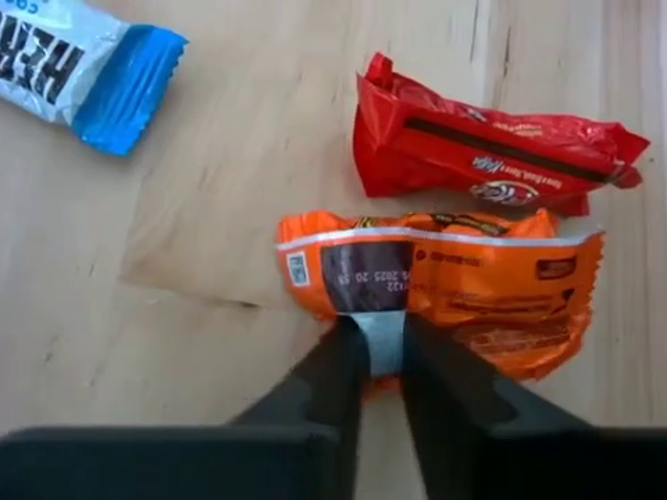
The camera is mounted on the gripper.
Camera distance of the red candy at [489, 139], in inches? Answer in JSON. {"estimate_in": 4.3}
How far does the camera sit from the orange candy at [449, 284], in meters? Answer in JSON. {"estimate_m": 0.100}
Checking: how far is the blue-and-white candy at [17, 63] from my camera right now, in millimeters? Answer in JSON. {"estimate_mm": 100}
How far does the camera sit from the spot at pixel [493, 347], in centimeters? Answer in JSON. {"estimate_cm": 10.2}
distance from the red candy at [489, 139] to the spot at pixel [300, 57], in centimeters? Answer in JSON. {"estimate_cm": 5.8}
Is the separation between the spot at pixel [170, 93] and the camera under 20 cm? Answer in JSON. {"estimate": true}
